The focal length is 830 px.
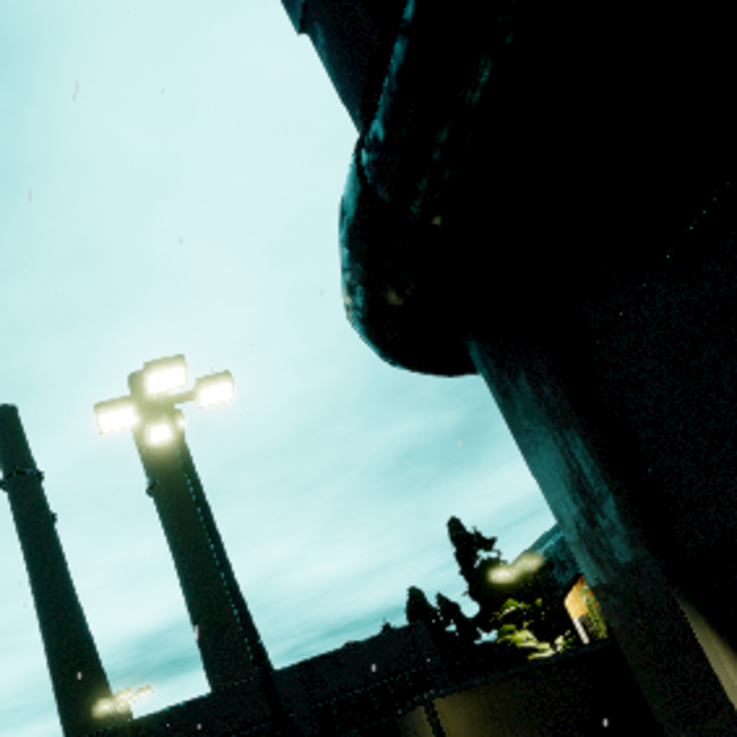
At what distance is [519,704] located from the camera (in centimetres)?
1769

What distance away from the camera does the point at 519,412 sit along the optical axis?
283 inches

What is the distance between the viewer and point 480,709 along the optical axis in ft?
57.2

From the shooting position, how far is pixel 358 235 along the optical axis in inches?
260

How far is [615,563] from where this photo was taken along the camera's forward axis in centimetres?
638

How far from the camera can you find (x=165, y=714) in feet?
134

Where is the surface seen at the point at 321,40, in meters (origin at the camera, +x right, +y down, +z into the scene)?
(-0.55, -3.21, 9.24)

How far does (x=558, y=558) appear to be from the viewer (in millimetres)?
69116

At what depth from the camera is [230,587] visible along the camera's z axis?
1276cm

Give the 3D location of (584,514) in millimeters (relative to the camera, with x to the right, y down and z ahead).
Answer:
(1661, 1193, 6626)

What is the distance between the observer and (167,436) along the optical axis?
1526 cm
